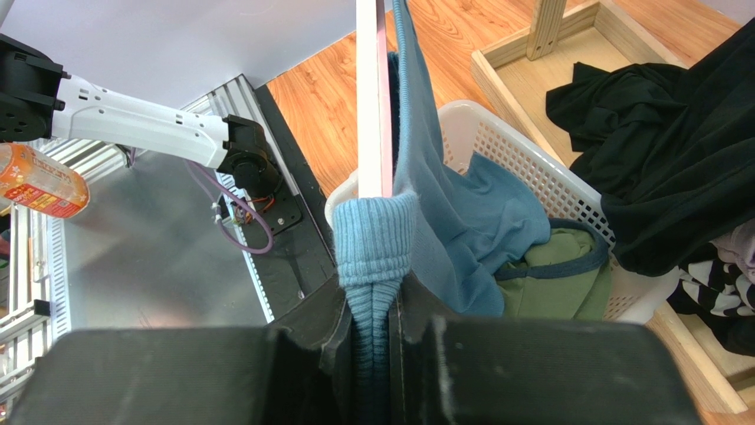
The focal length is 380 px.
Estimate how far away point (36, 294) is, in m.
0.71
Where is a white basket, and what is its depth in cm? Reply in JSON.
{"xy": [475, 130], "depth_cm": 54.4}
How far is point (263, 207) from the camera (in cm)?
65.5
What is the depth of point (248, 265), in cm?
62.6
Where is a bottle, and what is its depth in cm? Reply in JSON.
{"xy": [40, 183], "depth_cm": 68.5}
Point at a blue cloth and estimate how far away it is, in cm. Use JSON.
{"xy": [488, 232], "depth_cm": 43.3}
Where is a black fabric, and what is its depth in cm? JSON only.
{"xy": [656, 118], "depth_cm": 47.1}
